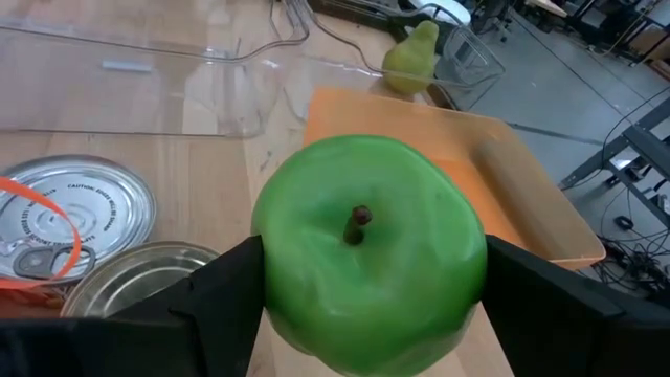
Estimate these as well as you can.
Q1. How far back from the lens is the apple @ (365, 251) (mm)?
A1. 88

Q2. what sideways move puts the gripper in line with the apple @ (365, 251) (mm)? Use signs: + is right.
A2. -3

